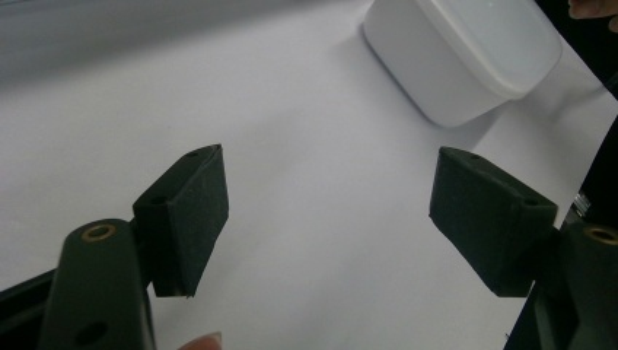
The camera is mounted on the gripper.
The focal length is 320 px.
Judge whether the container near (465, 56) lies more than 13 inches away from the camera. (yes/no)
No
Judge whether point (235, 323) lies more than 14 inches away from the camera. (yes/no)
No
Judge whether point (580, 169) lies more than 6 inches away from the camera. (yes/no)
Yes
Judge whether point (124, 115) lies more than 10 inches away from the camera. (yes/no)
No
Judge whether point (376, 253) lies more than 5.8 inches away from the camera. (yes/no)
Yes
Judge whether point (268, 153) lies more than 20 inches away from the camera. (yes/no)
No
